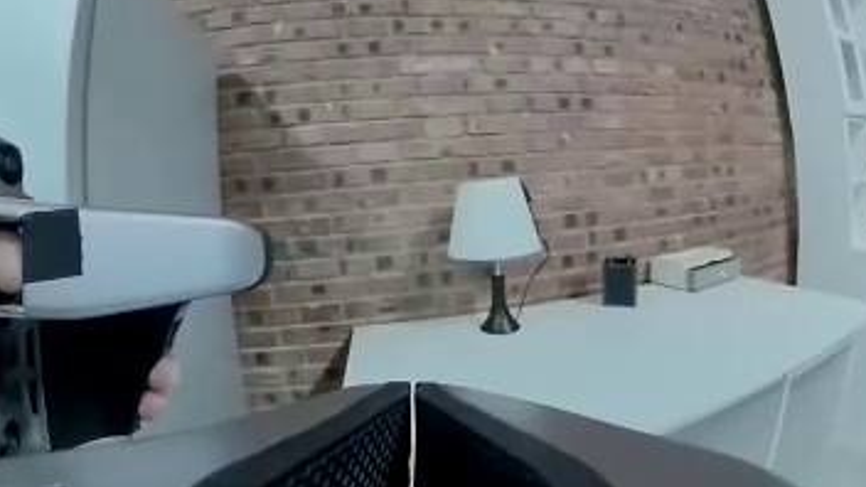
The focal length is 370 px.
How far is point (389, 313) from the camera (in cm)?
95.7
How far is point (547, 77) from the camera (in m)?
1.029
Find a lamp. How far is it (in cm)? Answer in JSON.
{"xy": [490, 229], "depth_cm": 76.6}
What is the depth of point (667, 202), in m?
1.095
